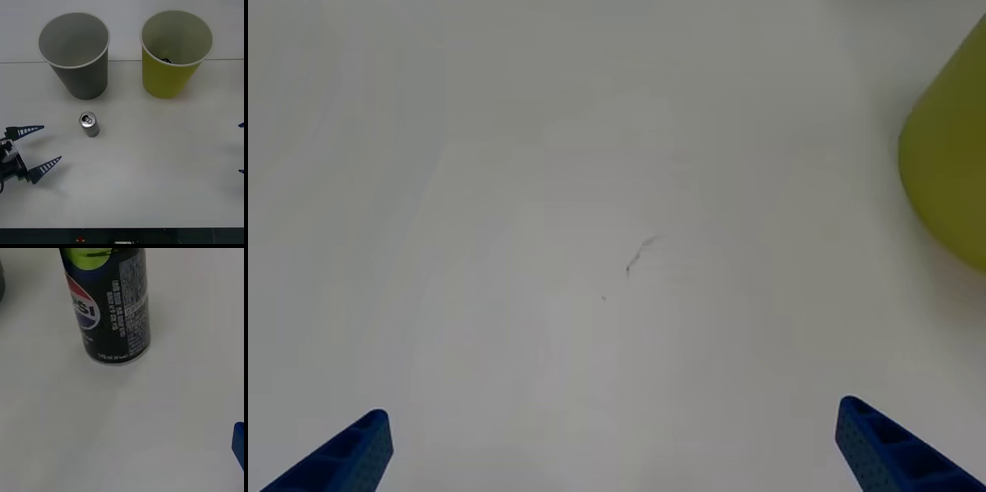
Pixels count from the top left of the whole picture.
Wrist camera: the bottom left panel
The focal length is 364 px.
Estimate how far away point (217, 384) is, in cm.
24.1
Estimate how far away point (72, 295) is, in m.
0.232
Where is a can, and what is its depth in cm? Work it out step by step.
Pixel: (107, 285)
Edges: (67, 285), (146, 277)
Apparent span = sqrt((146 - 67)^2 + (285 - 277)^2) = 79 px
Physical span ≈ 4.9 cm
Depth = focal length * physical span / apparent span = 364 * 4.9 / 79 = 22.6 cm
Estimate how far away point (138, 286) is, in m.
0.223
